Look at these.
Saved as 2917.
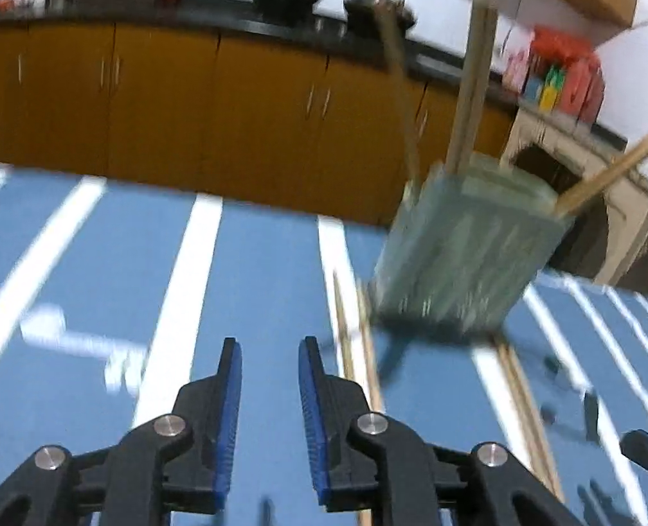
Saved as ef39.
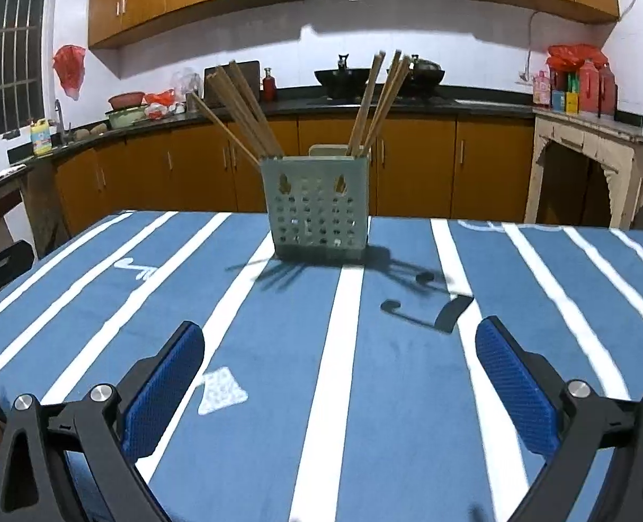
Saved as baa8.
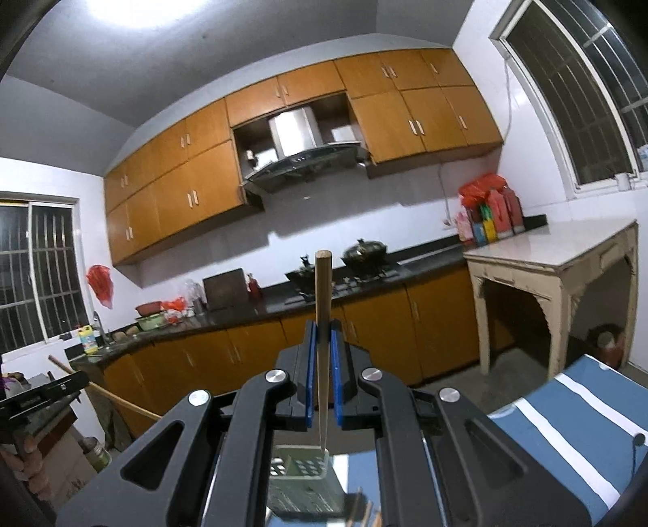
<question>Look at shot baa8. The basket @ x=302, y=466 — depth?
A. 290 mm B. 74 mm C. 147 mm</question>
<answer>A</answer>
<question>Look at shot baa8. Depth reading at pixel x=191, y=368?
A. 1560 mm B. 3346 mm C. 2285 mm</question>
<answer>A</answer>
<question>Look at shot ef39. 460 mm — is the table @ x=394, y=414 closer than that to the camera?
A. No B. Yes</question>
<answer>B</answer>
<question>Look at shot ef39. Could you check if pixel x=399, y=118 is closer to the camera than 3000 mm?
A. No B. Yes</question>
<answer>B</answer>
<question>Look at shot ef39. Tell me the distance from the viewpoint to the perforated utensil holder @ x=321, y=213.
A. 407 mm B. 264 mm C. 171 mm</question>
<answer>A</answer>
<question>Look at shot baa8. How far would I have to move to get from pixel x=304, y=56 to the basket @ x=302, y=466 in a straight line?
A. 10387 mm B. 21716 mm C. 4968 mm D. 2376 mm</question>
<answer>D</answer>
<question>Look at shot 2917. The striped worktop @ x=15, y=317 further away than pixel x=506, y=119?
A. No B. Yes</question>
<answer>A</answer>
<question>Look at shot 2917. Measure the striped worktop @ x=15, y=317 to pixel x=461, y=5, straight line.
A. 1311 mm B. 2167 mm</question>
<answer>B</answer>
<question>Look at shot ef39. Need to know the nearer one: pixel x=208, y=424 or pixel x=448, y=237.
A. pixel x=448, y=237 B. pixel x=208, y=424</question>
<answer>B</answer>
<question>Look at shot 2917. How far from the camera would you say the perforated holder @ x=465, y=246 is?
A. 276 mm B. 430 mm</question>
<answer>A</answer>
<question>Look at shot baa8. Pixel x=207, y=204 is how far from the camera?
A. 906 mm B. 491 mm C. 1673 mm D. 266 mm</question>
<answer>C</answer>
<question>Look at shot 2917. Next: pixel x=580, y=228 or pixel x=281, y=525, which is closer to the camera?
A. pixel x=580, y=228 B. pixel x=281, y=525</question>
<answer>B</answer>
